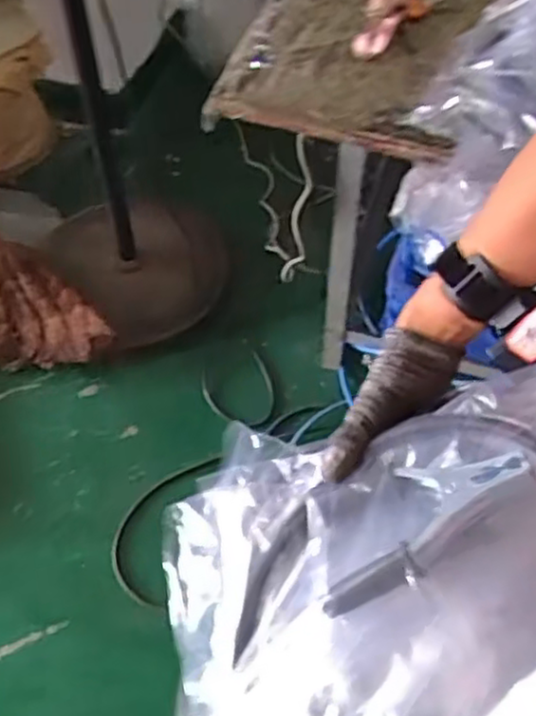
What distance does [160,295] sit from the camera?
1.528 meters

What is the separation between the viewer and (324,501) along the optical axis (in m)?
0.466

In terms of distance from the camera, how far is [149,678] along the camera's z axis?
3.860 ft

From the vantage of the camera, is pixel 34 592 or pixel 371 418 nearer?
pixel 371 418

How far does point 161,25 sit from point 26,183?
0.535 m

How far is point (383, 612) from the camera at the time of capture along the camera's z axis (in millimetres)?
426

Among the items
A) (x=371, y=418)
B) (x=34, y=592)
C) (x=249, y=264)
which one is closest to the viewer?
(x=371, y=418)

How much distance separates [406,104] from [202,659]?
0.592m

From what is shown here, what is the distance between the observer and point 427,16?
2.830 feet

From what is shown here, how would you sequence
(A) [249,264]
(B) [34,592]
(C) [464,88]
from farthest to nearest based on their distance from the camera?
(A) [249,264], (B) [34,592], (C) [464,88]

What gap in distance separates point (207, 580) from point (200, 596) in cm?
1.1

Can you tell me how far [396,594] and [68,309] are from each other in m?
1.189

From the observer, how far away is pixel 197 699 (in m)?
0.467

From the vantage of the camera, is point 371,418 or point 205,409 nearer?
point 371,418

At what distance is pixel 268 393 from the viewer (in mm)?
1463

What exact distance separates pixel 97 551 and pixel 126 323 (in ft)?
1.466

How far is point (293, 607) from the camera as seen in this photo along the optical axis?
456mm

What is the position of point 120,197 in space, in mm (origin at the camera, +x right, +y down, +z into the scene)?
(-349, -381, 1720)

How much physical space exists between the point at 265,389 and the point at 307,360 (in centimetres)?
10.6

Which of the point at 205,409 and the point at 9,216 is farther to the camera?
the point at 9,216

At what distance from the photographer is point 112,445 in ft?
4.603

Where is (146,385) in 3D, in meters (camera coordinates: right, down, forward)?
(-0.245, 0.054, 1.487)

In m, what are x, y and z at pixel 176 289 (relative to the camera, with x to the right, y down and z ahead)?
(-0.193, -0.147, 1.552)
